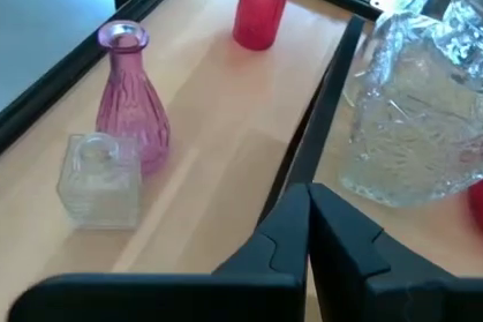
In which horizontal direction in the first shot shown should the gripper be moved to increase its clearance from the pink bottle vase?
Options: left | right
right
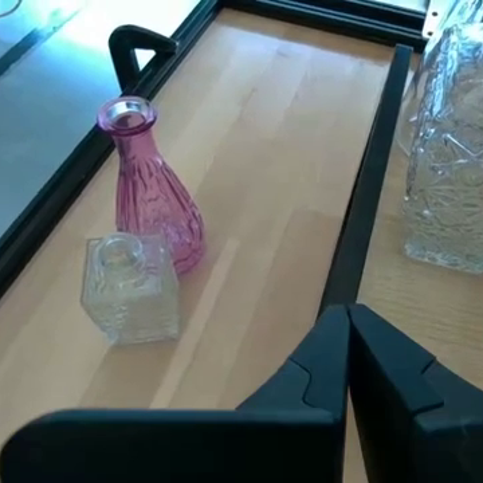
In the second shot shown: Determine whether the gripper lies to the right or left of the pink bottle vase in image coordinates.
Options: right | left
right
